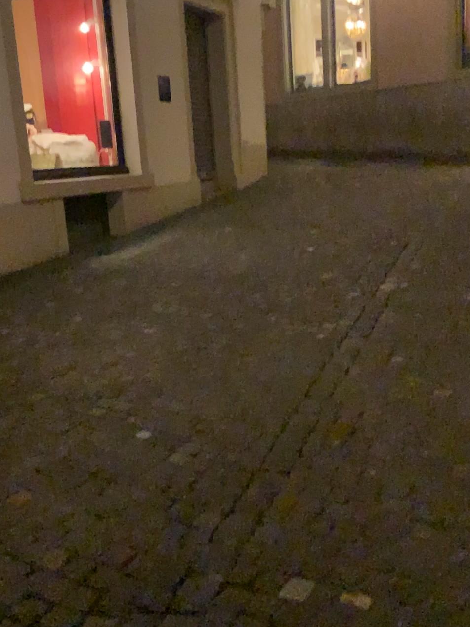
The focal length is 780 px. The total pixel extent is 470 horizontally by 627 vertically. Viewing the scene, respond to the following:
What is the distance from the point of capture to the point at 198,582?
7.88 ft

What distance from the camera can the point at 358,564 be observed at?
238 centimetres

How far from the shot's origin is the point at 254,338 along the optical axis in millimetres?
4666

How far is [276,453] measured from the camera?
3229 millimetres

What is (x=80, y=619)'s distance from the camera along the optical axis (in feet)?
7.42

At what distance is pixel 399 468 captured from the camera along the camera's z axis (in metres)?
2.95

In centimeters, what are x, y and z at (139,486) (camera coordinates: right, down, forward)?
(-37, 67, 302)

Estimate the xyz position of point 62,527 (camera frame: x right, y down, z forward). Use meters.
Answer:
(-0.61, 0.75, 2.74)

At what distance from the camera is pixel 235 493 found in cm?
293

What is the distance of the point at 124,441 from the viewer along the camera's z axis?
3404 millimetres

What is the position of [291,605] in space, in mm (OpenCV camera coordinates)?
(161, 834, 2234)

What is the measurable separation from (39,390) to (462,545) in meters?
2.36

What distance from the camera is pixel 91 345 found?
4.64 meters
